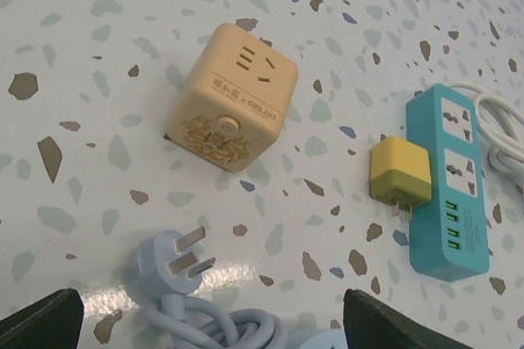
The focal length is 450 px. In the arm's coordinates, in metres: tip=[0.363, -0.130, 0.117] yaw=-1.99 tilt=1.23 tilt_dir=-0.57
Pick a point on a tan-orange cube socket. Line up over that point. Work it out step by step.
Tan-orange cube socket: at (226, 118)
Spot straight below the gripper: (138, 335)
Gap right in the image: about 0.028 m
Gap up in the image: about 0.110 m
Image right, in the arm's axes = (cos(yaw), sin(yaw)) = (cos(-1.99), sin(-1.99)) = (-0.407, -0.913)
Image up, in the arm's axes = (-sin(yaw), cos(yaw)) = (0.913, -0.407)
Move = gap right * image right + gap up * image up = 0.028 * (-0.407, -0.913) + 0.110 * (0.913, -0.407) = (0.089, -0.070) m
Goal = tip + move = (0.363, -0.130) + (0.089, -0.070) = (0.452, -0.200) m
Distance to move = sqrt(0.089^2 + (-0.070)^2) = 0.113 m
Already lined up (within 0.02 m)? 0.113 >= 0.02, so no
